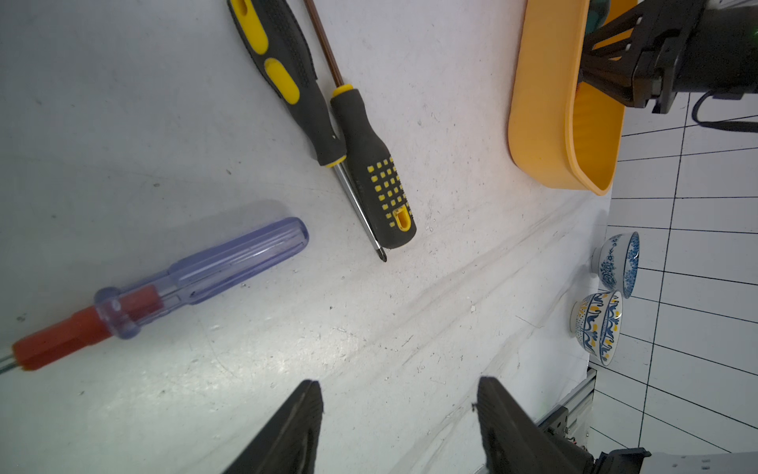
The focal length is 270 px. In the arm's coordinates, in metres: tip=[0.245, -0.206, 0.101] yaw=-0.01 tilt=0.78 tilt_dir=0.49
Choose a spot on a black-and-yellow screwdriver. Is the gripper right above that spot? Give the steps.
Black-and-yellow screwdriver: at (264, 18)
Spot straight below the gripper: (296, 314)
Offset right in the picture ≈ -0.018 m
Offset up in the picture ≈ 0.133 m
Picture right, in the arm's axes = (cos(yaw), sin(yaw)) = (cos(-0.01), sin(-0.01)) = (1.000, -0.010)
Picture up, in the arm's axes = (-sin(yaw), cos(yaw)) = (0.010, 1.000)
Move = offset right · picture right + offset up · picture up = -0.018 · (1.000, -0.010) + 0.133 · (0.010, 1.000) = (-0.017, 0.133) m
New position = tip + move = (0.245, -0.206) + (-0.017, 0.133) = (0.228, -0.073) m
Distance to move = √((-0.017)² + 0.133²) = 0.134 m
Lined up (within 0.02 m)? 0.134 ≥ 0.02, so no
